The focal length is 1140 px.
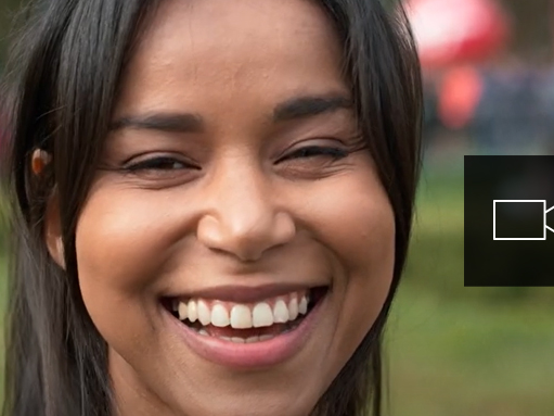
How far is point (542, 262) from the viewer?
791 centimetres

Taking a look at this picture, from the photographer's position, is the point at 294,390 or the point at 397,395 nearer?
the point at 294,390

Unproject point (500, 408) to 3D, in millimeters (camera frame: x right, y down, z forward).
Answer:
(1024, 920, 5227)

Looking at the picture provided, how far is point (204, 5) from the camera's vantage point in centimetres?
165

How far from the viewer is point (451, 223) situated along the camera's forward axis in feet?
31.1

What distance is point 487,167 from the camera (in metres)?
10.3

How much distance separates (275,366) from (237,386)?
0.20 feet

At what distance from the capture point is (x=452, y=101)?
1218 centimetres

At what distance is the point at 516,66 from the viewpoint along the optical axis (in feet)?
44.7

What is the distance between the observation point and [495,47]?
12.2 meters

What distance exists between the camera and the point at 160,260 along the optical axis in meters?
1.62

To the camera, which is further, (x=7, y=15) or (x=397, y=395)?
(x=397, y=395)

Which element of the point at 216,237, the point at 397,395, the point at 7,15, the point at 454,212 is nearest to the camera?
the point at 216,237

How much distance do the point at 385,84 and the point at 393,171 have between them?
0.14 meters

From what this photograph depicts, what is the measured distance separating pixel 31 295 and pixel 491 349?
15.1 ft

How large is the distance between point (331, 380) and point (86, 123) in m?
0.54

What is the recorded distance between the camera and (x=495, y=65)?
1273 cm

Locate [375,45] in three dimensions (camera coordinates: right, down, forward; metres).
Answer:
(0.15, -0.25, 1.78)

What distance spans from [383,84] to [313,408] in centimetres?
54

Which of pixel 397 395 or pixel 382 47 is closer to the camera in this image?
pixel 382 47

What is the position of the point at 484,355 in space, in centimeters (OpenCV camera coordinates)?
(112, 80, 619)

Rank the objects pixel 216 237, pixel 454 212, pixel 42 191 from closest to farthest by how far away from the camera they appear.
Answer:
pixel 216 237 → pixel 42 191 → pixel 454 212

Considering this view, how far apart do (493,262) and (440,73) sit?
13.9 feet
